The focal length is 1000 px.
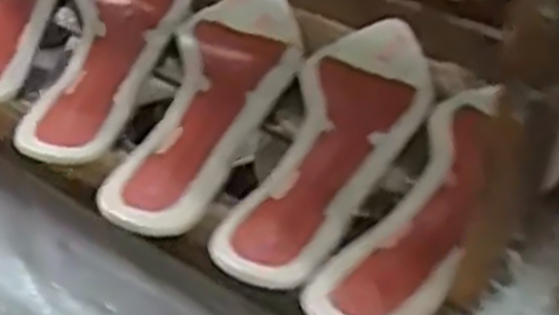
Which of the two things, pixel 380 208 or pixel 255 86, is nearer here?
pixel 380 208

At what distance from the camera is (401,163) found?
1.922ft

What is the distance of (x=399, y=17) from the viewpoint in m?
0.734

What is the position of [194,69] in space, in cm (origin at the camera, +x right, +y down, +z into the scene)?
(-5.5, -5.6, 64.2)

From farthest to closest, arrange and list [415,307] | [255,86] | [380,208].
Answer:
[255,86] > [380,208] > [415,307]

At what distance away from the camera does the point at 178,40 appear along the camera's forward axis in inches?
26.15

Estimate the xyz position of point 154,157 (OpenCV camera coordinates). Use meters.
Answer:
(-0.072, 0.000, 0.573)

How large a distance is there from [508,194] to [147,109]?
0.245 meters

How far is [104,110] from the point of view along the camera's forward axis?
60.9 cm

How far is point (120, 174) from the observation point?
55.5cm

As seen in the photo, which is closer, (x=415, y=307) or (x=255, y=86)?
(x=415, y=307)

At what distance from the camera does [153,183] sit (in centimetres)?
55.1

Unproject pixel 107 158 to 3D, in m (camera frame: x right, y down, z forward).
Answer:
(-0.099, 0.001, 0.573)

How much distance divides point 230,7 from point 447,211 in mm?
241

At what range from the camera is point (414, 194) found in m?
0.568

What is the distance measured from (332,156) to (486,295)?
133mm

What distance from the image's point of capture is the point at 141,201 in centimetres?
54.0

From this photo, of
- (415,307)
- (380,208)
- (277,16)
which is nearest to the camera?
(415,307)

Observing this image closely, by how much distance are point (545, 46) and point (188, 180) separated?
0.739ft

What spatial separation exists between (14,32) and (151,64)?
10.8cm

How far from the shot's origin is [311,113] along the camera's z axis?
609 millimetres

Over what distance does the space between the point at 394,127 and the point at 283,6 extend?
0.515ft
